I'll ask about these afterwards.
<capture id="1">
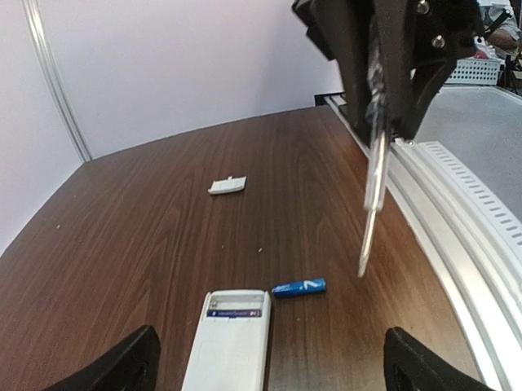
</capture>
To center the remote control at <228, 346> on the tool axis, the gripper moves 1.1 inches left and 3.0 inches down.
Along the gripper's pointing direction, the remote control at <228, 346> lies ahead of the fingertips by 2.1 inches.
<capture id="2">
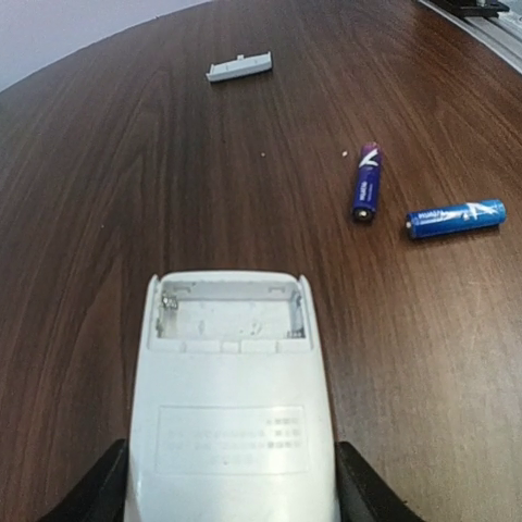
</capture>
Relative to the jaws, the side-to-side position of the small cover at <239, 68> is 0.2 inches right.
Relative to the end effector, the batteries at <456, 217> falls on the right.
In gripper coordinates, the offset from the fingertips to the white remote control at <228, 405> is 0.0 inches left, 0.7 inches up and 0.2 inches forward.
